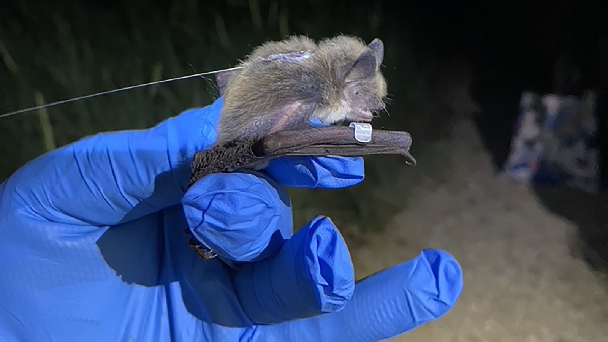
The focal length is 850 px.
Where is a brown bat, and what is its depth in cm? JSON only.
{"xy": [301, 106], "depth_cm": 18.6}
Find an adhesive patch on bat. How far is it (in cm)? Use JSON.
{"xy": [289, 56], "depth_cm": 19.1}
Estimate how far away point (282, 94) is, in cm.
18.3
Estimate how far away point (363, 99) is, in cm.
19.7
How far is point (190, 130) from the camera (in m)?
0.21
